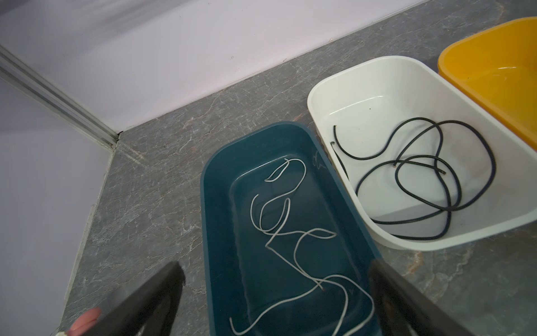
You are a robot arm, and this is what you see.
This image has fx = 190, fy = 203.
Question: Panning which way, left or right, would be a mistake if you want the yellow bin at (489, 64) centred in the shot?
Answer: left

Question: Would swinging the camera left bring the yellow bin at (489, 64) closer to the middle of the image?
Answer: no

